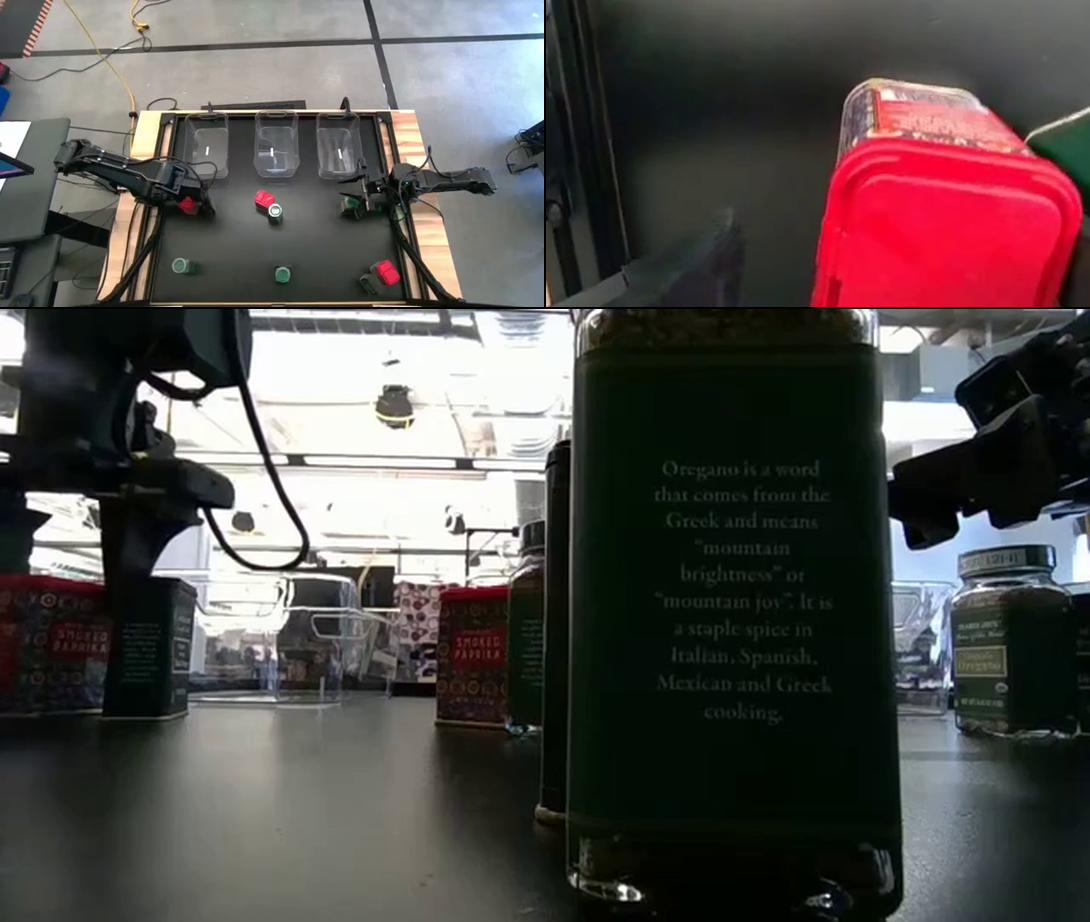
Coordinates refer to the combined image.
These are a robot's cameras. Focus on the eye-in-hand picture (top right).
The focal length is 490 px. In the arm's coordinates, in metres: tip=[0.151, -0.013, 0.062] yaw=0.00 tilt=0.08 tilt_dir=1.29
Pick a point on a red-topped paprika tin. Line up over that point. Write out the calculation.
Red-topped paprika tin: pixel (939, 268)
Going straight down, the gripper lands at: (893, 234)
Offset right in the picture ≈ 0.007 m
Offset up in the picture ≈ 0.003 m
Picture right, in the arm's axes = (cos(yaw), sin(yaw)) = (cos(0.00), sin(0.00)) = (1.000, 0.000)
Picture up, in the arm's axes = (-sin(yaw), cos(yaw)) = (0.000, 1.000)
Move = offset right · picture right + offset up · picture up = 0.007 · (1.000, 0.000) + 0.003 · (0.000, 1.000) = (0.007, 0.003) m
Goal = tip + move = (0.151, -0.013) + (0.007, 0.003) = (0.158, -0.010) m
Length of the move = √(0.007² + 0.003²) = 0.008 m
Lined up to begin with (within 0.02 m)? 0.008 < 0.02, so yes
